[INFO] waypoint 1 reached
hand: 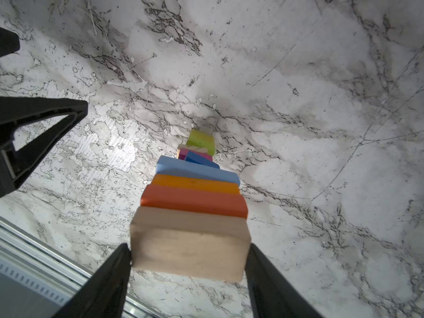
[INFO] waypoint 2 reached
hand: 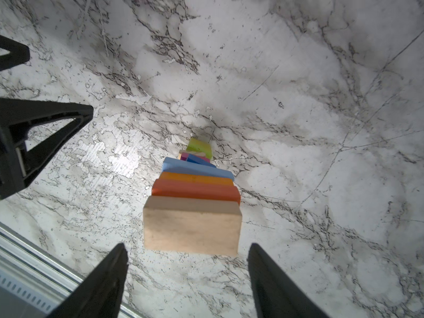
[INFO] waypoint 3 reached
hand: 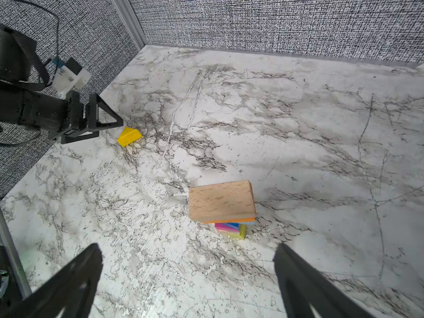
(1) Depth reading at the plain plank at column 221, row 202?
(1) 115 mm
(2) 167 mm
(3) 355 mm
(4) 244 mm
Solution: 2
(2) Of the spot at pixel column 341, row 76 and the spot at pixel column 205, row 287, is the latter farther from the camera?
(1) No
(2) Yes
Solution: 1
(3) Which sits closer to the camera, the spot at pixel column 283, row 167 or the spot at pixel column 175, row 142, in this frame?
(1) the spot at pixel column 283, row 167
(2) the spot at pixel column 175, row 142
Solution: 1
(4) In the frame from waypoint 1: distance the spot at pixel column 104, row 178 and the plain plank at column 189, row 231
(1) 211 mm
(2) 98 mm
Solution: 1
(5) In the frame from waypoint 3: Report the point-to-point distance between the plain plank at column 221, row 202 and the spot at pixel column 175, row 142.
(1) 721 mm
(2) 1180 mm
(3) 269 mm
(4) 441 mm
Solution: 3
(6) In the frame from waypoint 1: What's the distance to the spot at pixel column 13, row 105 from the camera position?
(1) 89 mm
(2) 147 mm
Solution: 1
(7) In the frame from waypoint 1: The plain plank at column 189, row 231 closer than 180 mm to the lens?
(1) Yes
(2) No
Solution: 1
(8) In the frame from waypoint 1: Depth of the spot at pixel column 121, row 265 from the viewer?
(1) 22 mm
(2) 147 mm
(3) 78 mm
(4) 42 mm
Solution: 3
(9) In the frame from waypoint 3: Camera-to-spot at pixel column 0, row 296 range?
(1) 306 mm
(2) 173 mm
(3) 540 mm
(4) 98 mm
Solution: 1
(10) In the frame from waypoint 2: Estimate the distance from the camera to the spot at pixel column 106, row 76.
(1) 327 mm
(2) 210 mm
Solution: 2
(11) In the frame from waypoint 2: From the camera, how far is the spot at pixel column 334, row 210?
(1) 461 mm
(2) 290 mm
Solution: 2
